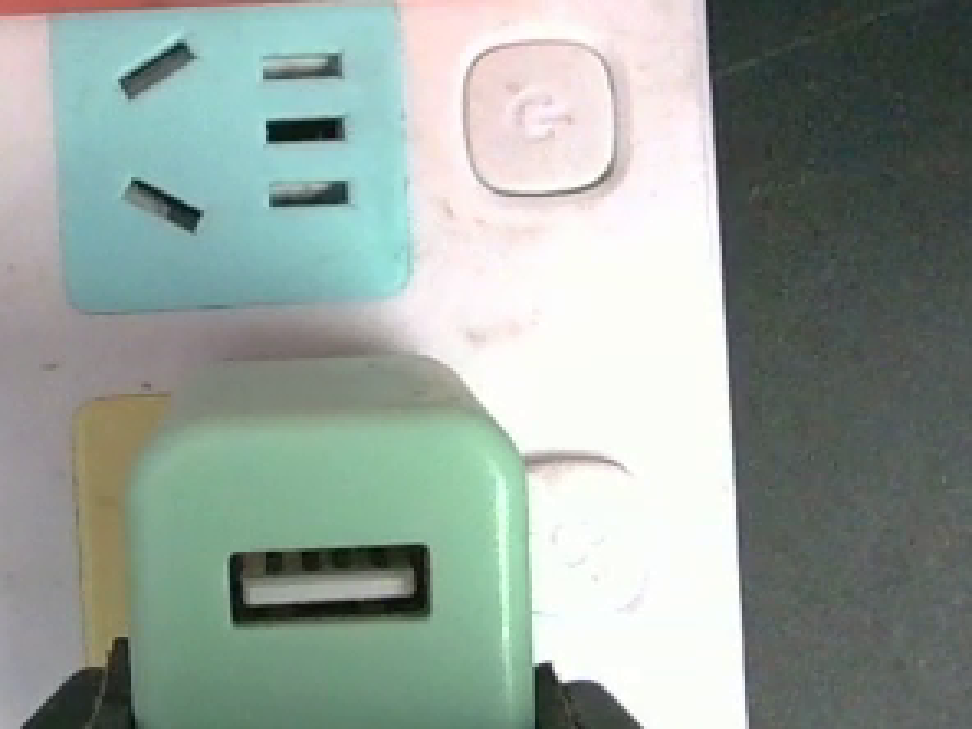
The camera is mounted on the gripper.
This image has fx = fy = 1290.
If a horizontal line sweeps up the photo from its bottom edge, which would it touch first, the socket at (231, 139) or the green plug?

the green plug

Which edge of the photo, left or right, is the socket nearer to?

left

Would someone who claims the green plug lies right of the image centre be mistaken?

yes

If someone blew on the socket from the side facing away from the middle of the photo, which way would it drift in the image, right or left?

right

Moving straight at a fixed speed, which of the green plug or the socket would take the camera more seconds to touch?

the socket

